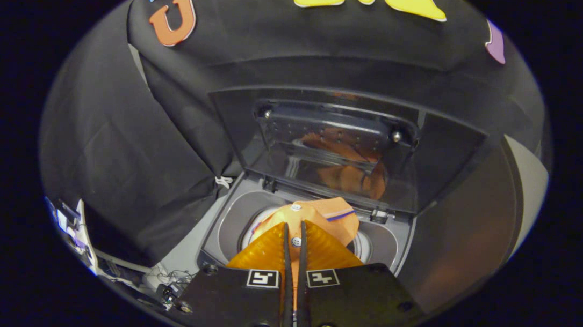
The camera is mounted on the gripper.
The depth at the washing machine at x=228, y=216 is 34.4 centimetres.
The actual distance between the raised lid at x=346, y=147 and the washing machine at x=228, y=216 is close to 29.6 centimetres.
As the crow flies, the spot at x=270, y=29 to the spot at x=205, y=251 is 61.8 centimetres.
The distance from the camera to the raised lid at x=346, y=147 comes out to 19.6 centimetres.
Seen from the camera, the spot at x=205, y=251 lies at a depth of 27.3 centimetres.
